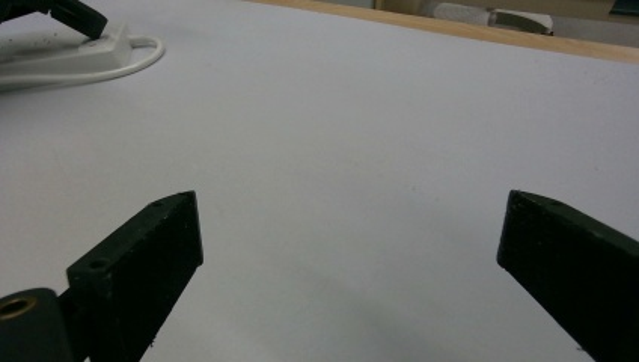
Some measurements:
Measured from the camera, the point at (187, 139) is 25 cm away.
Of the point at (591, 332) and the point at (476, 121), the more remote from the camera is the point at (476, 121).
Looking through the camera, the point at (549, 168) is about 20 cm away.
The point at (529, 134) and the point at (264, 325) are 21 cm apart.
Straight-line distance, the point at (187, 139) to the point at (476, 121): 22 cm.
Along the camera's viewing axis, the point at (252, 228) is 18 cm out.
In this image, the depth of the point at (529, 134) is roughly 23 cm.
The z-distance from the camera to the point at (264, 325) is 15 cm.
